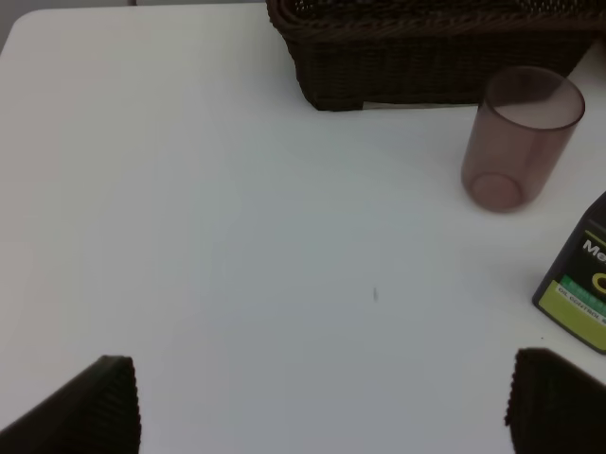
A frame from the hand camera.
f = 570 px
Q1. Point to the mauve cup. If it isn't there, say 'absent'.
A1. column 520, row 137

Q2. Find the distance between the dark brown basket at column 425, row 57 and the camera. Answer in a sentence. If it isn't there, say 'absent'.
A2. It's roughly 50.4 cm from the lens.

Q3. What's the camera's distance to point column 257, row 107? Answer in a sentence.
A3. Point column 257, row 107 sits about 57.1 cm away.

